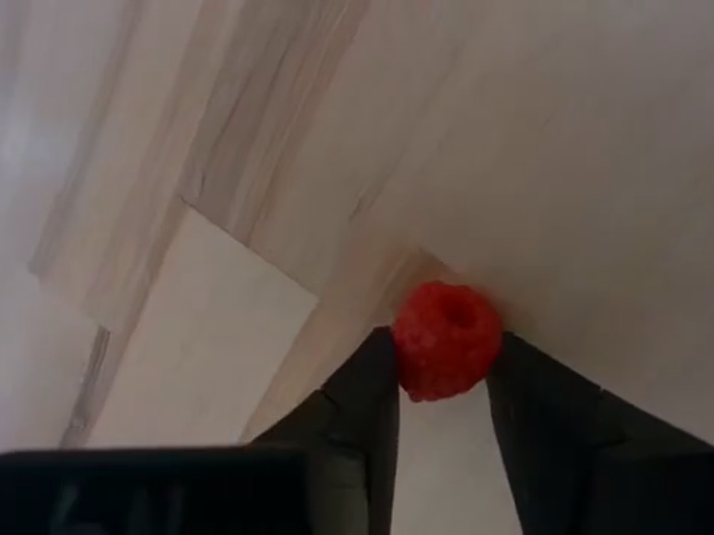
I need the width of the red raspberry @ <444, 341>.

2.1 centimetres.

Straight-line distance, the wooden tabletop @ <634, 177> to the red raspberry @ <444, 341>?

4.7 centimetres.

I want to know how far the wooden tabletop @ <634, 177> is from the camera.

8.9 centimetres.

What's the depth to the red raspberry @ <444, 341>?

8.8 centimetres.

